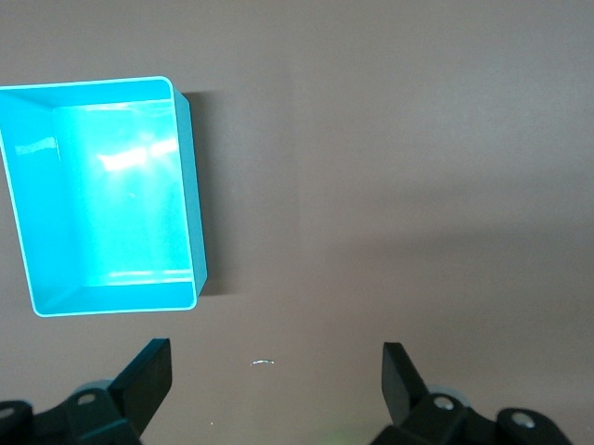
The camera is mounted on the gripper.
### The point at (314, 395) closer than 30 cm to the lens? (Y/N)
N

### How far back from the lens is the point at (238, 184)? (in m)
The depth is 0.585 m.

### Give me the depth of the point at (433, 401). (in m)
Approximately 0.106 m.

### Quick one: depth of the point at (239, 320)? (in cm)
Looks like 62.7 cm.

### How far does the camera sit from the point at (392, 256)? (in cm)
The depth is 60.6 cm.

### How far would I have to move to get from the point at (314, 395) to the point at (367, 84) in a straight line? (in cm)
The distance is about 54.3 cm.

